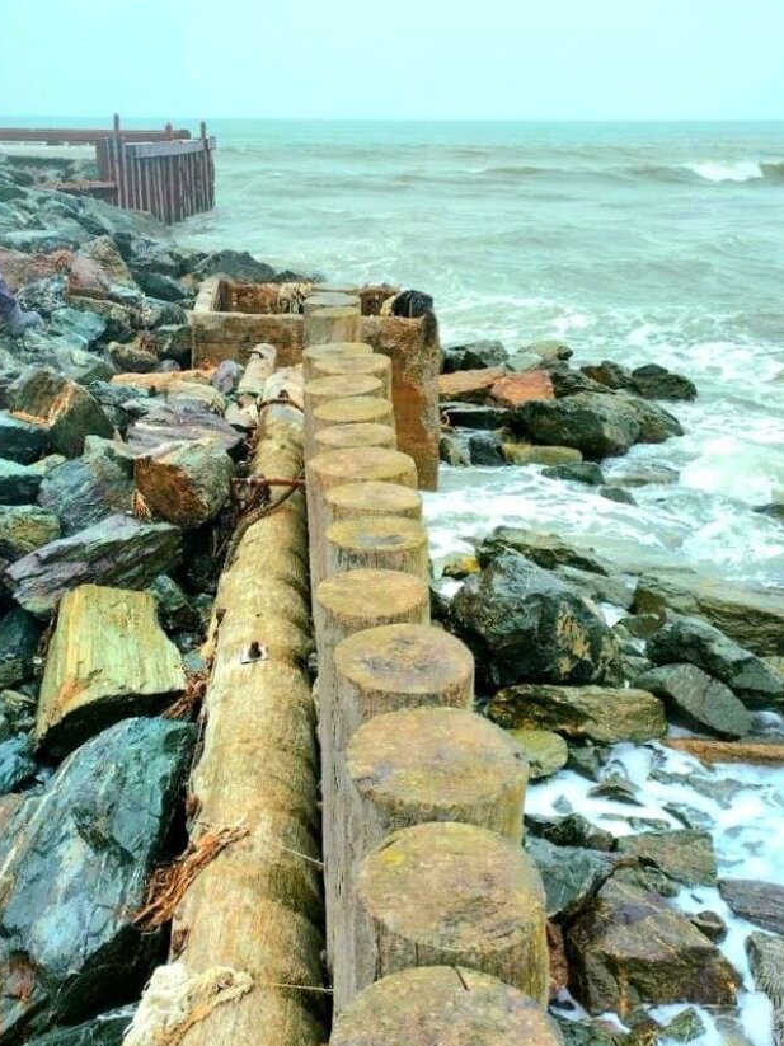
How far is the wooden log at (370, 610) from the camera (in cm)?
253.3
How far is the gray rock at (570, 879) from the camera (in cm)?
331.2
